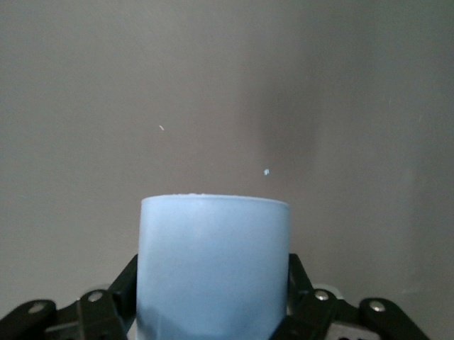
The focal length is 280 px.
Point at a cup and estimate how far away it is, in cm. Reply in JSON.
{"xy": [213, 261], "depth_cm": 10.9}
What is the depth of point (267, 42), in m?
0.356
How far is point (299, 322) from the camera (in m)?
0.087
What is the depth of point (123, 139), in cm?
35.9
